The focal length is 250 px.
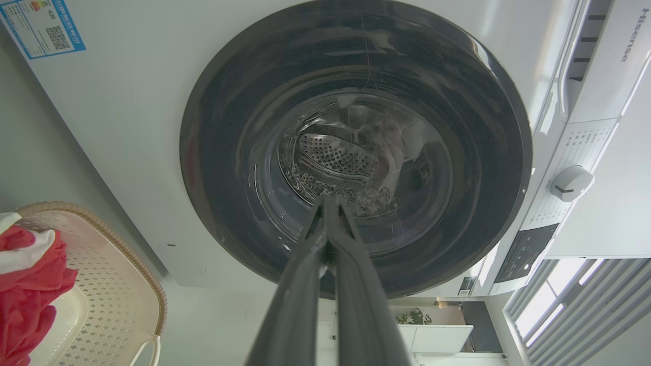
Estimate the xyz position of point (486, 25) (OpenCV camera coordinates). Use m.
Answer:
(0.171, -0.182, 0.254)

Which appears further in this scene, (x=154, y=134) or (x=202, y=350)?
(x=202, y=350)

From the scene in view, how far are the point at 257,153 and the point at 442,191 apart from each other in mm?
287

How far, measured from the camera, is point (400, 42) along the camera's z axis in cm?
25.2

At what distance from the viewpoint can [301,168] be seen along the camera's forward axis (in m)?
0.43

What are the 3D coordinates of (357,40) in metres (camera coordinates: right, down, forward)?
(0.033, -0.163, 0.257)

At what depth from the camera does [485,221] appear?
36.4 centimetres

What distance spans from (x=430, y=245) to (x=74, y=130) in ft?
2.04

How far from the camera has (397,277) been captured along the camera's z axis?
460 millimetres

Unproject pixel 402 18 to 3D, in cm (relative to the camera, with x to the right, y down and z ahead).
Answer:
(7.5, -17.3, 23.7)

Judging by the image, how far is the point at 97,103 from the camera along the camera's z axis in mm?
350

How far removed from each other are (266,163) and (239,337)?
925 millimetres

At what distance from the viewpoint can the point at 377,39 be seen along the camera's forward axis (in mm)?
253

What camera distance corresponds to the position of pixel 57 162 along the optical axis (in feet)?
1.27

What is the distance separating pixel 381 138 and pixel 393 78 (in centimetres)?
10.5

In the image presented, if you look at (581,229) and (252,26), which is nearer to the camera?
(252,26)

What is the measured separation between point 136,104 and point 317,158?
0.28 metres

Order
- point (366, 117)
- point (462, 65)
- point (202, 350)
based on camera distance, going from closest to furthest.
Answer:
point (462, 65) → point (366, 117) → point (202, 350)

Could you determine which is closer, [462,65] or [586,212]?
[462,65]

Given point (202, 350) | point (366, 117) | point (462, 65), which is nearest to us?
point (462, 65)

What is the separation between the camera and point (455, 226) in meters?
0.39

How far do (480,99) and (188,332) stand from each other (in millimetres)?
891

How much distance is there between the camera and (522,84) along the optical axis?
11.10 inches
